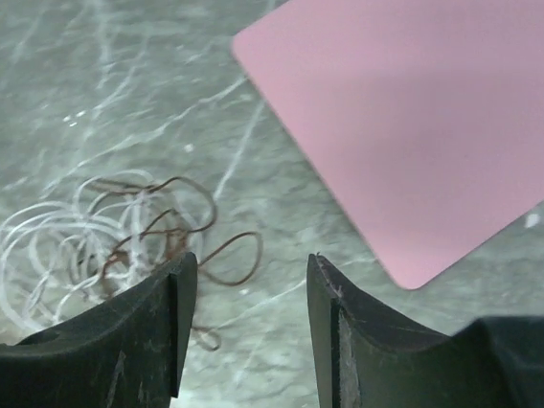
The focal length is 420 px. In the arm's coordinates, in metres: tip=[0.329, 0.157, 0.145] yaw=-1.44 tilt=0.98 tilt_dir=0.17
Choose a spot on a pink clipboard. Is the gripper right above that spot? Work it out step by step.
Pink clipboard: pixel (455, 94)
Spot straight below the gripper: (270, 261)
Offset right in the image ≈ 0.129 m
Offset up in the image ≈ 0.116 m
Image right, in the arm's axes = (cos(yaw), sin(yaw)) = (cos(-1.44), sin(-1.44)) = (0.130, -0.991)
Image up, in the arm's axes = (-sin(yaw), cos(yaw)) = (0.991, 0.130)
Move = offset right · image right + offset up · image up = 0.129 · (0.130, -0.991) + 0.116 · (0.991, 0.130) = (0.132, -0.113) m
New position = tip + move = (0.329, 0.157) + (0.132, -0.113) = (0.461, 0.044) m
Length of the move = √(0.132² + (-0.113)²) = 0.174 m
Lined up (within 0.02 m)? 0.174 ≥ 0.02, so no
